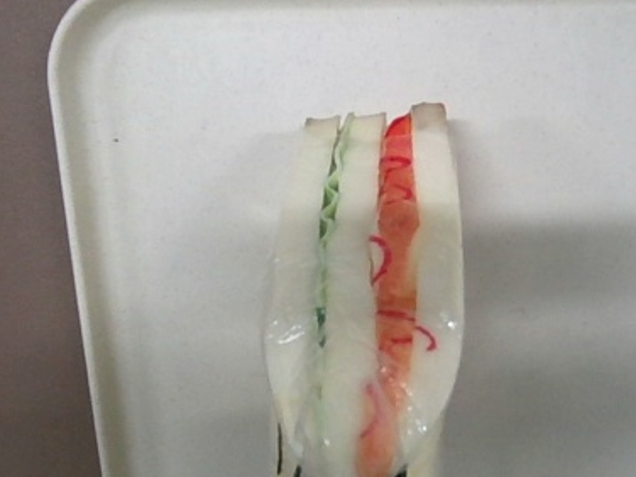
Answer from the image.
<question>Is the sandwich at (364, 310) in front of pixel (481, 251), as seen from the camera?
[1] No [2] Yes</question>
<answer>2</answer>
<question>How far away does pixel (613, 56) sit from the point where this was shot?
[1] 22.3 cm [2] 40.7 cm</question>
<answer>1</answer>
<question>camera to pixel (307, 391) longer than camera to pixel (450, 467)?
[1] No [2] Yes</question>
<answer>1</answer>
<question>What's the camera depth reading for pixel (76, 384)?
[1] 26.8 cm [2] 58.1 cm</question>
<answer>1</answer>
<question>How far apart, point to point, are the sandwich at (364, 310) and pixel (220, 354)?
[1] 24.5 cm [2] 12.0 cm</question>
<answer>2</answer>
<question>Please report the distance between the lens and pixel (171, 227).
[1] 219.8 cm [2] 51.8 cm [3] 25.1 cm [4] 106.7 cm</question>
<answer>3</answer>
